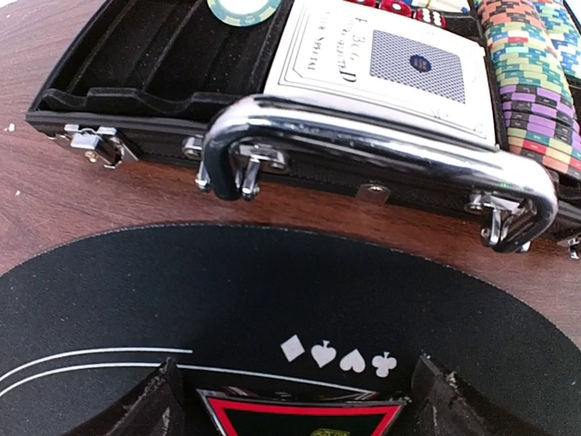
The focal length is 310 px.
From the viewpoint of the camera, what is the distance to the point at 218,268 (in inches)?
4.17

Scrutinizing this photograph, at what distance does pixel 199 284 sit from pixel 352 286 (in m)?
0.054

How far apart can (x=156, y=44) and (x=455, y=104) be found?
0.476 feet

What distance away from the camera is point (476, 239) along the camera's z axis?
111 millimetres

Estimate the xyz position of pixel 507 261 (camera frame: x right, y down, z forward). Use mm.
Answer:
(90, 19, 109)

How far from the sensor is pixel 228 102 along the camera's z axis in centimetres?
8.2

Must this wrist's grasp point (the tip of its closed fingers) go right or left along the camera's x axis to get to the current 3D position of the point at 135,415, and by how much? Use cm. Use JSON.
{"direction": "left", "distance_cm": 4.3}

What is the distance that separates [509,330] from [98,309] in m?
0.164

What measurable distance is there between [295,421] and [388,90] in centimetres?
11.5

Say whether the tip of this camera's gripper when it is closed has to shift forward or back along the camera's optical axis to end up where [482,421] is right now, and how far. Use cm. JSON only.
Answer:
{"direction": "back", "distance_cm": 4.1}

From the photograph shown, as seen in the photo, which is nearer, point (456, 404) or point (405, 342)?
point (456, 404)

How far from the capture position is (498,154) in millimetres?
63

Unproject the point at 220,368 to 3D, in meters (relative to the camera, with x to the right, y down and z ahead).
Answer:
(-0.026, 0.053, 0.095)

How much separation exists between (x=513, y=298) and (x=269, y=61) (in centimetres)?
13.6

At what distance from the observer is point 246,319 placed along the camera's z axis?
0.331 ft

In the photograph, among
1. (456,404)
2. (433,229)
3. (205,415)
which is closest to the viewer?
(456,404)

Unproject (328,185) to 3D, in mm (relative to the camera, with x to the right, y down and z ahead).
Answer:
(12, -11, 110)

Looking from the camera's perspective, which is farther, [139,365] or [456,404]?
[139,365]

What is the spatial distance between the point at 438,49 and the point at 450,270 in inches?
3.59

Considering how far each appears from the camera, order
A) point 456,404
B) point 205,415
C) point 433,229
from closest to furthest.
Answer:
point 456,404 < point 205,415 < point 433,229

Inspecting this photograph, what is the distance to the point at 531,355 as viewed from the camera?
9.4cm

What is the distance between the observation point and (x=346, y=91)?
98mm

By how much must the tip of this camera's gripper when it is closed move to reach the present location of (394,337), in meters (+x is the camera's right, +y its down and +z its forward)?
(0.033, -0.012, 0.007)

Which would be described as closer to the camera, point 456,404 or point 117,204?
point 456,404

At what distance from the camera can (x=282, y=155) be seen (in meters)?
0.090

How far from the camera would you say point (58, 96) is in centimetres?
9.0

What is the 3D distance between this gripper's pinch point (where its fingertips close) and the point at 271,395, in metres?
0.012
